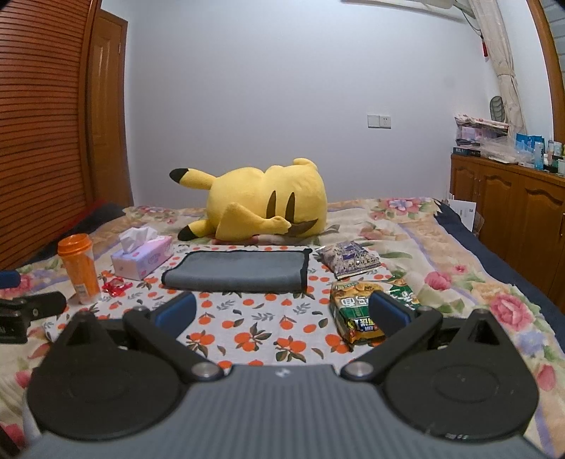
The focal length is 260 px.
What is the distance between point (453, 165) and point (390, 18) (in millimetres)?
1238

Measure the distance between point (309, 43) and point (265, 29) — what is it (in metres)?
0.348

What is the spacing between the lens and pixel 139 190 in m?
1.985

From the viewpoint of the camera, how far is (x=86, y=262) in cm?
41.1

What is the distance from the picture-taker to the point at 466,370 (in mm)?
46

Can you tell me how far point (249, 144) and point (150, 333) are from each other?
185.5cm

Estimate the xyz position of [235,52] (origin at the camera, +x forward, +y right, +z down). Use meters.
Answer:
(1.567, -0.360, -1.319)

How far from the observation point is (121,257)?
1.730 ft

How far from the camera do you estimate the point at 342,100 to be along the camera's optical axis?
5.352 ft

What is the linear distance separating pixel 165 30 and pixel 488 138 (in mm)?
2570

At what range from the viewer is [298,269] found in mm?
546

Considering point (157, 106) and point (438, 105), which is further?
point (157, 106)

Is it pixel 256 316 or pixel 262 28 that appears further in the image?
pixel 262 28

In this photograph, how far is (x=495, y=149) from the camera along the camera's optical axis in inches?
44.27

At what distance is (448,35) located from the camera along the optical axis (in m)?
1.310

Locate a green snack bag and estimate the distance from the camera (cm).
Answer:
(357, 318), 35.0 cm

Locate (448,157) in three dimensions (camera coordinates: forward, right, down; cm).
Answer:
(165.7, 126.1, -57.1)
